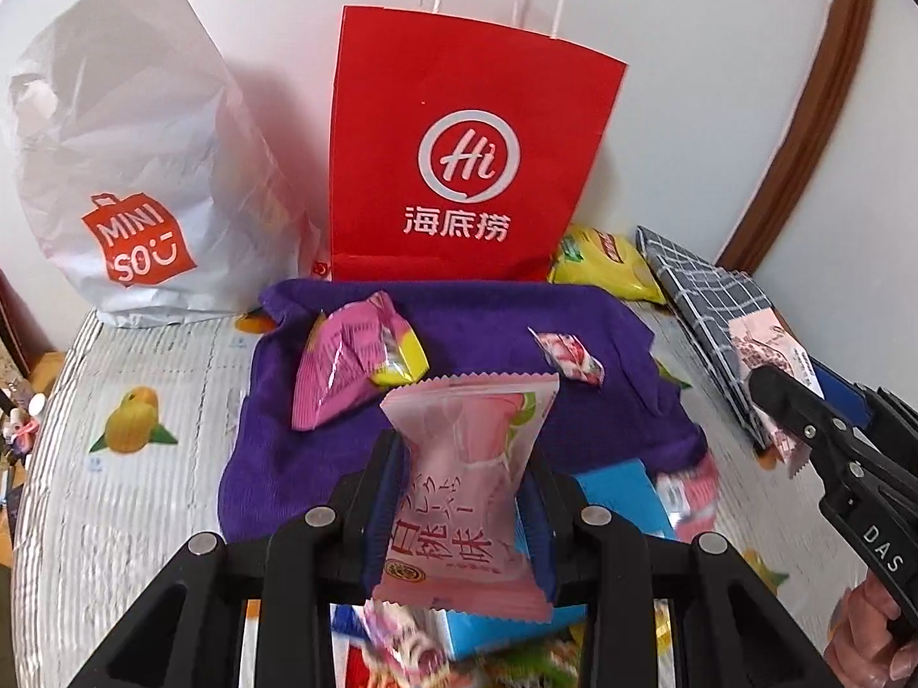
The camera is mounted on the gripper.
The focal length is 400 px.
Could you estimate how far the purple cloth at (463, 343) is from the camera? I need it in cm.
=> Around 36.2cm.
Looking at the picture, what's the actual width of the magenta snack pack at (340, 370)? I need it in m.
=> Around 0.095m.
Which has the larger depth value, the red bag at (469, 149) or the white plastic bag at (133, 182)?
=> The red bag.
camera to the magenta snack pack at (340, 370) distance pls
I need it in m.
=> Around 0.260m.
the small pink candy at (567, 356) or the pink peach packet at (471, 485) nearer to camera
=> The pink peach packet.
